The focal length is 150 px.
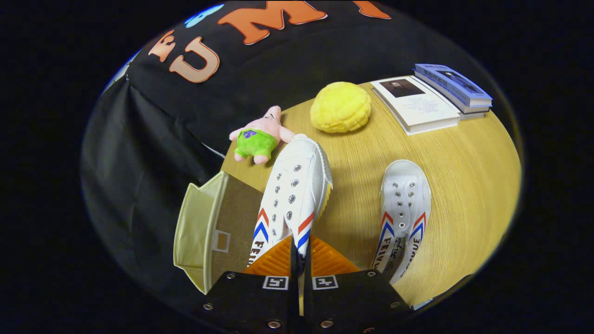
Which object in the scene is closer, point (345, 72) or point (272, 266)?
point (272, 266)

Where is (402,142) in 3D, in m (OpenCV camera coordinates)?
(0.204, -0.071, 0.253)

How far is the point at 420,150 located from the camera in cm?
22.2

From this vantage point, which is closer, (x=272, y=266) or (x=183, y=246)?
(x=272, y=266)

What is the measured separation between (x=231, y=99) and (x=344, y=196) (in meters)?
0.752

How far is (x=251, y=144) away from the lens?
1.264 feet

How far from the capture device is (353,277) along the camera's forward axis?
6.0 centimetres

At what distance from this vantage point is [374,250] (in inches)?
7.36

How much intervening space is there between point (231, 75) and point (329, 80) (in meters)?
0.459

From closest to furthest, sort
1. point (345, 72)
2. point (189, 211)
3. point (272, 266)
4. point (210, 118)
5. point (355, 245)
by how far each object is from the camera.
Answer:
point (272, 266) → point (355, 245) → point (189, 211) → point (345, 72) → point (210, 118)

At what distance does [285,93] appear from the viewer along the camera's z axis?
59.1cm

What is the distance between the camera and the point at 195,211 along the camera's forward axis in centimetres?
30.2

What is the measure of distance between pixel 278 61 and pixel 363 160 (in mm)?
566

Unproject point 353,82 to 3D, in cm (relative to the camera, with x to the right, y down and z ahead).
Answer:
(21.7, -43.0, 49.5)

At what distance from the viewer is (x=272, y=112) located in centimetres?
50.1

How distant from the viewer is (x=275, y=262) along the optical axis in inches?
3.46

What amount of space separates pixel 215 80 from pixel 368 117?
29.42 inches
